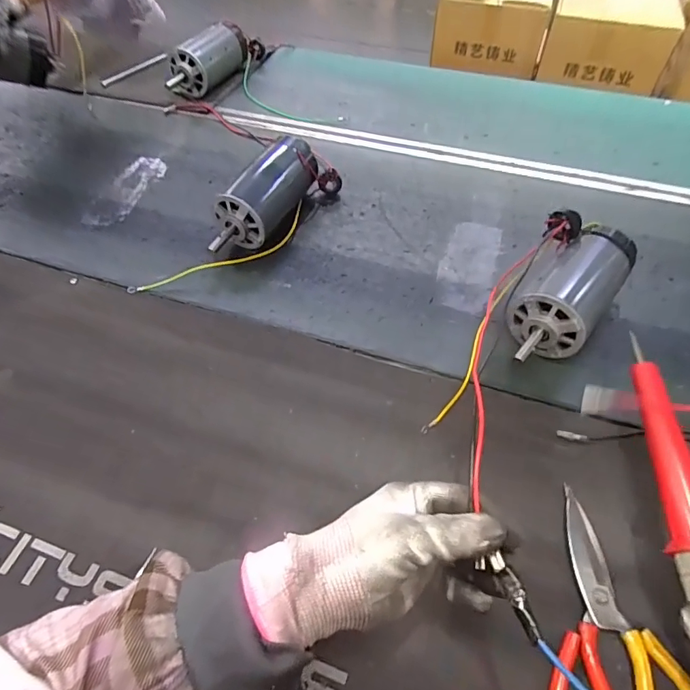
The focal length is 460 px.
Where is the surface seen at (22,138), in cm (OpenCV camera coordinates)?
(-56.5, -36.1, 79.8)

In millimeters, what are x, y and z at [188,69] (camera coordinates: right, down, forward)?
(-279, -492, 812)

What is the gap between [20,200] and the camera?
2.263 ft

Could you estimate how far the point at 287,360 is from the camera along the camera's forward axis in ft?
1.623

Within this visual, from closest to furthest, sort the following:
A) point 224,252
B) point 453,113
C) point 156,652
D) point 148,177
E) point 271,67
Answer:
point 156,652 → point 224,252 → point 148,177 → point 453,113 → point 271,67

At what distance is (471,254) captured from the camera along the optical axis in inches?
23.96

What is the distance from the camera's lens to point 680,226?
2.086 ft

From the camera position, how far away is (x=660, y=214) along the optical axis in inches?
25.61

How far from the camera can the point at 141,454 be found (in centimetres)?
43.1

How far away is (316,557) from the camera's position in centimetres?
25.9

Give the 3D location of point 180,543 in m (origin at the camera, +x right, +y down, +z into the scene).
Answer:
(-0.139, 0.168, 0.387)

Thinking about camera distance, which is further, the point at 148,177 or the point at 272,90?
the point at 272,90

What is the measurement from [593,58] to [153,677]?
52.05 inches

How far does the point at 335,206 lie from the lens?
671 millimetres

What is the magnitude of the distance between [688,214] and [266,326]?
0.617 meters

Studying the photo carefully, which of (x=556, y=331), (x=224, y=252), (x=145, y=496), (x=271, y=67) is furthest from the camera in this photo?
(x=271, y=67)

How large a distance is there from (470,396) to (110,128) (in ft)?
2.591

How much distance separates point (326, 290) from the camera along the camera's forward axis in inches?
22.42

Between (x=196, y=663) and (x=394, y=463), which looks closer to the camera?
(x=196, y=663)

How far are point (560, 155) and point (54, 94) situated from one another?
0.878 metres

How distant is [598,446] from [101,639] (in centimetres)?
40.5

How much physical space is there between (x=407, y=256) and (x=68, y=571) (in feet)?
1.621

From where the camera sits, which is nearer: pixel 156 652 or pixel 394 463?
pixel 156 652
